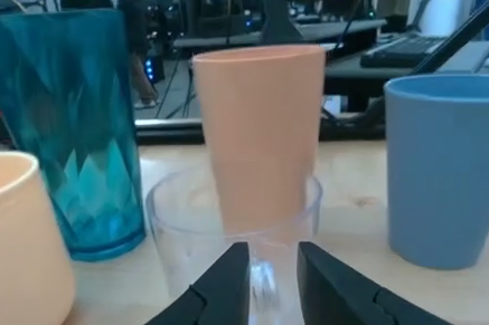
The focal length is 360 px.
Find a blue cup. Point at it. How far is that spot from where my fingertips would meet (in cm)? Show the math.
Where the fingertips would meet: pixel (274, 261), depth: about 11.0 cm
Blue cup: pixel (463, 116), depth: about 17.3 cm
Forward = object depth - fingertip depth = 17.3 - 11.0 = 6.3 cm
Right of the fingertips: about 9.7 cm
Down from the fingertips: about -5.8 cm
Total distance = sqrt(forward^2 + right^2 + down^2) = sqrt(6.3^2 + 9.7^2 + (-5.8)^2) = 12.9 cm
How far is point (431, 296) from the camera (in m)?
0.21
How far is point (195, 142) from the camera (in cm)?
64.2
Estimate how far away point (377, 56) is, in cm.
79.4
